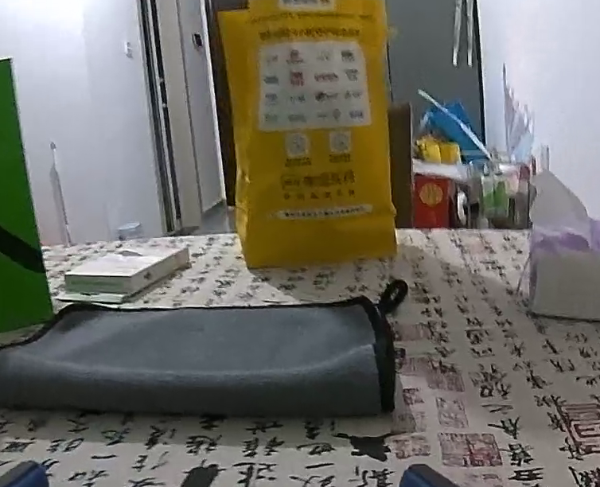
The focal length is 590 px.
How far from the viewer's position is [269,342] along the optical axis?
45.2 cm

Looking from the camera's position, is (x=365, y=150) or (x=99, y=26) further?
(x=99, y=26)

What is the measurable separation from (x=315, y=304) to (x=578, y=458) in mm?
284

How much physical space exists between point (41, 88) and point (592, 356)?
309.1cm

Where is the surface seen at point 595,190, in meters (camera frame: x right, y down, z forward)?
(0.801, -0.165, 1.460)

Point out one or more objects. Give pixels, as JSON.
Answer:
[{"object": "folded grey black-edged microfibre towel", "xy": [193, 359]}]

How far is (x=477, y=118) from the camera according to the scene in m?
3.142

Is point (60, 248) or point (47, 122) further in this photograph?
point (47, 122)

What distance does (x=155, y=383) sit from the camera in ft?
1.218

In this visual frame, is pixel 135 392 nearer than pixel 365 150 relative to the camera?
Yes

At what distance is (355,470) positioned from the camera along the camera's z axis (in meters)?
0.305

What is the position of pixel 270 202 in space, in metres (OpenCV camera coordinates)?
(-0.033, -0.046, 0.667)

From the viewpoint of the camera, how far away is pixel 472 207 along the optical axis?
7.292ft

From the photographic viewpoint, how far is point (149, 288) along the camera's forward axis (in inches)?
25.41

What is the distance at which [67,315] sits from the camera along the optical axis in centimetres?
51.7

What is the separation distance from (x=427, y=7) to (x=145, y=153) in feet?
6.306

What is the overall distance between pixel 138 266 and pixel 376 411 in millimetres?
386

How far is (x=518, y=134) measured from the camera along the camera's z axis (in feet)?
7.641
